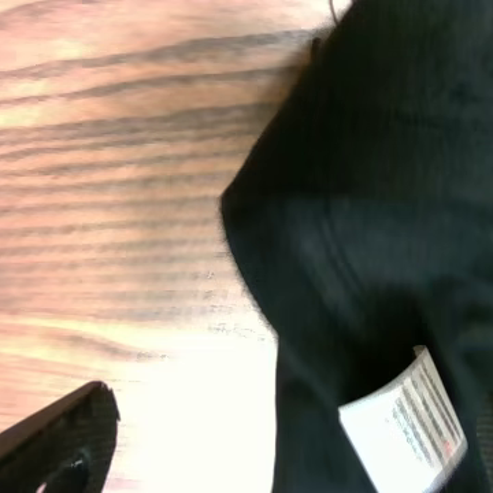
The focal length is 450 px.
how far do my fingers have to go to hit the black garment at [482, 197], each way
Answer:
Right: 2.5 inches; up: 0.9 inches; forward: 3.0 inches.
